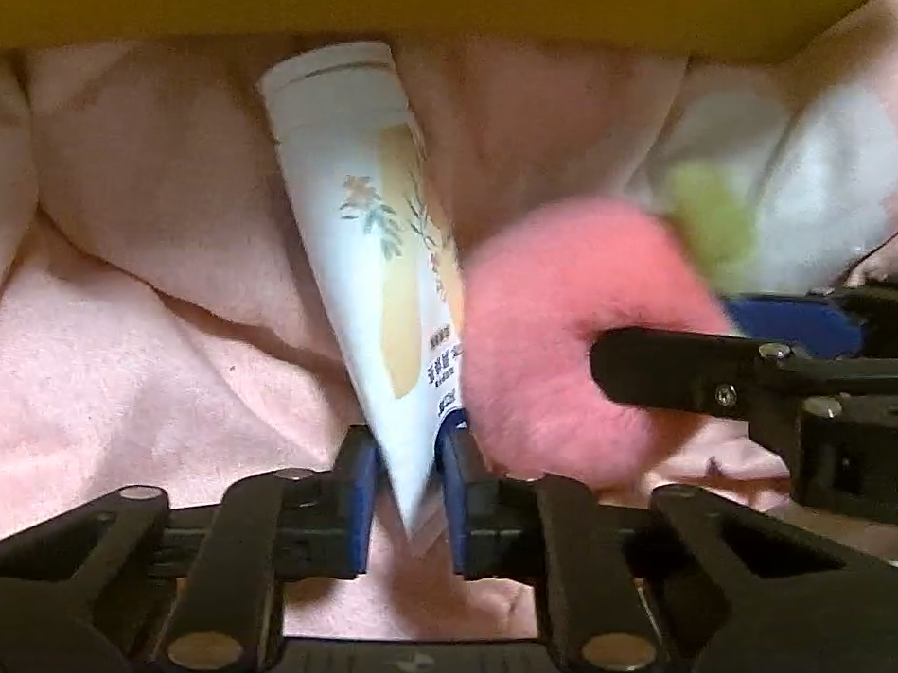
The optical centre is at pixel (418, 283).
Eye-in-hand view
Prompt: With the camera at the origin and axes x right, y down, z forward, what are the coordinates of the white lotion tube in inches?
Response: (-0.3, -0.4, 5.4)

